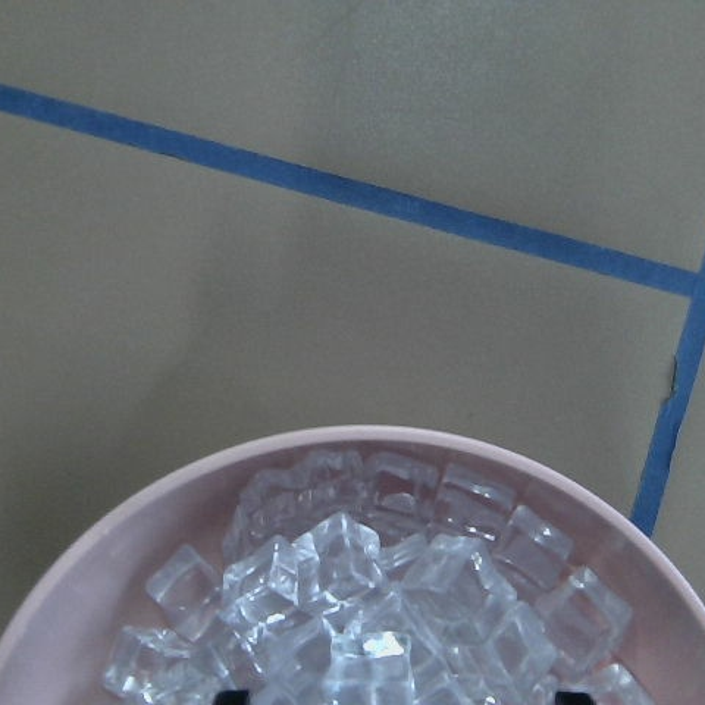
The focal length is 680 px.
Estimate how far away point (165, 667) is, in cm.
21.5
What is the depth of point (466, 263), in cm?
26.2
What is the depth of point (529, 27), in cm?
26.1
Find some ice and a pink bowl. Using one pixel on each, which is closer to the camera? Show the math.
Ice: pixel (586, 617), depth ≈ 21.0 cm
Pink bowl: pixel (49, 657), depth ≈ 18.8 cm
Comparison: 18.8 < 21.0
Closer to the camera: pink bowl
